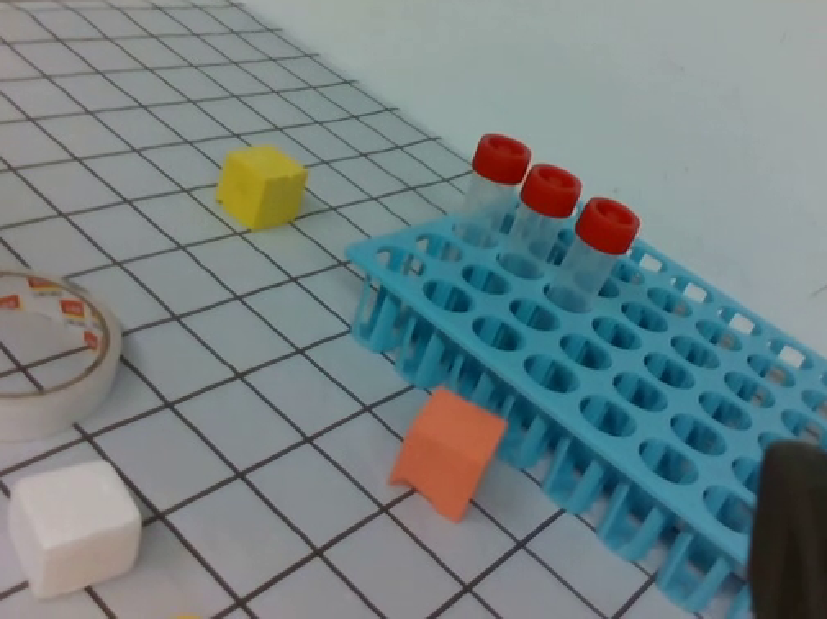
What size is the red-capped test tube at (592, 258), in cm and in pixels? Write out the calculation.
True size: about 5.9 cm
Opposite edges: (570, 310), (617, 203)
Size in pixels = sqrt((617 - 570)^2 + (310 - 203)^2) = 117 px
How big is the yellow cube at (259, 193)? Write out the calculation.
True size: about 4.9 cm
Opposite edges: (251, 228), (270, 147)
Size in pixels = sqrt((270 - 251)^2 + (228 - 147)^2) = 83 px
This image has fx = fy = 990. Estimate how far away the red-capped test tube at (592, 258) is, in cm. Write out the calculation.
Distance from the camera = focal length * true size / size in pixels = 990 * 5.9 / 117 = 49.9 cm
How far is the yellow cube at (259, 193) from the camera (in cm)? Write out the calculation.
Distance from the camera = focal length * true size / size in pixels = 990 * 4.9 / 83 = 58.4 cm
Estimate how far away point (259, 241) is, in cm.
55.5
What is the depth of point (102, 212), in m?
0.529
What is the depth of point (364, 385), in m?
0.479
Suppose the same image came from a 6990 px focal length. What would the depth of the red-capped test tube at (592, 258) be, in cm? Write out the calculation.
Distance from the camera = focal length * true size / size in pixels = 6990 * 5.9 / 117 = 352.5 cm
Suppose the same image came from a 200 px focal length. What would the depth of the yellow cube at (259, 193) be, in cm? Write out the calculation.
Distance from the camera = focal length * true size / size in pixels = 200 * 4.9 / 83 = 11.8 cm
